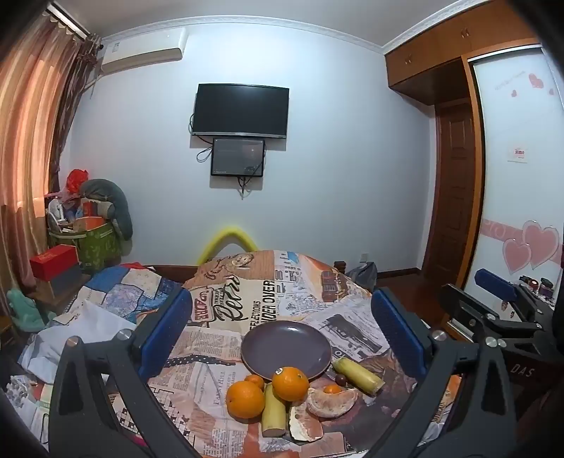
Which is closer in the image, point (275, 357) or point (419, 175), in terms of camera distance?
point (275, 357)

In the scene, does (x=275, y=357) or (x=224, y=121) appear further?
(x=224, y=121)

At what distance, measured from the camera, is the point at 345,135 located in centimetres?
175.5

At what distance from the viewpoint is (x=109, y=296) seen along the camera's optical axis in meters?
0.717

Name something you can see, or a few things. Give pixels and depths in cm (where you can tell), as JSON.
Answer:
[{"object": "oranges", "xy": [255, 381]}, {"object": "peeled citrus", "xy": [332, 388], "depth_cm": 29.5}, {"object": "newsprint cloth", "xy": [226, 338], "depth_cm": 44.1}]

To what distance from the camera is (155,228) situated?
1580 millimetres

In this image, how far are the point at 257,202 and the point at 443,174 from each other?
2006mm

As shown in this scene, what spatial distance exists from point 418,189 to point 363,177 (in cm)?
79.0

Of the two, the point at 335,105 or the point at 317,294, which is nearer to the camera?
the point at 317,294

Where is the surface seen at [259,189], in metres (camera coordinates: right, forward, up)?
(-0.181, 1.709, 0.300)

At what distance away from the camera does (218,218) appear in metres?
1.686

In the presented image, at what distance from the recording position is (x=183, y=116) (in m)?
1.447

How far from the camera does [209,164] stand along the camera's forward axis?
1.583m

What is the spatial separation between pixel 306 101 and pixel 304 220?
1.042 metres

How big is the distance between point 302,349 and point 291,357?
0.116ft

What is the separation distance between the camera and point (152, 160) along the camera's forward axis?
1.465 m

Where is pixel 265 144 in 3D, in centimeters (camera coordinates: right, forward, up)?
(-13.3, 164.0, 65.6)

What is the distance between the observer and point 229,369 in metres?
0.351
